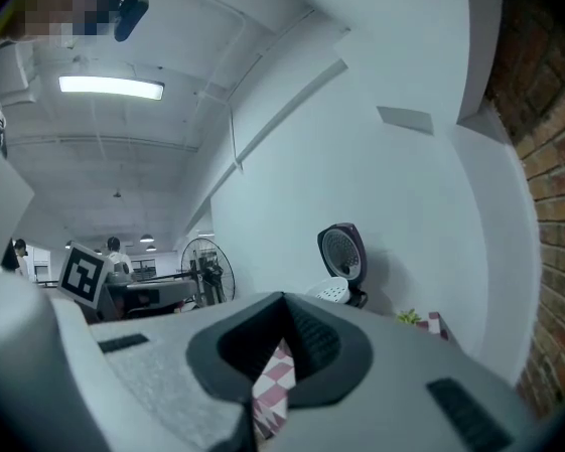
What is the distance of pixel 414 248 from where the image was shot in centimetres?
50.2

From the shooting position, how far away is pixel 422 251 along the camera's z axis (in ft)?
1.567

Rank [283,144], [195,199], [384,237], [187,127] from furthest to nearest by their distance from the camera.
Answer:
[195,199] → [187,127] → [283,144] → [384,237]

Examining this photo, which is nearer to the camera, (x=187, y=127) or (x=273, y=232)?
(x=273, y=232)

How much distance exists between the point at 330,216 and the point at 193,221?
11.081 ft

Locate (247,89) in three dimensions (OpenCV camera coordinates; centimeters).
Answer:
(-38.9, -144.6, 125.7)

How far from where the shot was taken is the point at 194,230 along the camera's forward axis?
3.952 meters

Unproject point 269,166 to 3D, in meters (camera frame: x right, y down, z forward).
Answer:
(-0.105, -0.463, 1.135)

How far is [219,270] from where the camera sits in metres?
1.472

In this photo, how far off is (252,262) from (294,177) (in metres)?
0.842

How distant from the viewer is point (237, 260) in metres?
1.583

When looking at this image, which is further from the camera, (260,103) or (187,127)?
(187,127)

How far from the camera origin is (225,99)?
60.15 inches

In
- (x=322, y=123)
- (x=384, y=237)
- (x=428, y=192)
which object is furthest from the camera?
(x=322, y=123)

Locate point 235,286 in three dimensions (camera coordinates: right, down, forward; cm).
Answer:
(-55.0, 70.1, 167.3)

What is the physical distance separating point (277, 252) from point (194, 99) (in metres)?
2.320

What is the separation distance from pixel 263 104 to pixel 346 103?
759mm

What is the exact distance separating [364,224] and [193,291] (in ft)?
2.293

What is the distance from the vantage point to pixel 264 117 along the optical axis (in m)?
1.068

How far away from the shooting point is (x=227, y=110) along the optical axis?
5.166 ft

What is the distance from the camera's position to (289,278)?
3.391 feet

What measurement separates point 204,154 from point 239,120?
1.188m

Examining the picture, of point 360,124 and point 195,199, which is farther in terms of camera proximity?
point 195,199
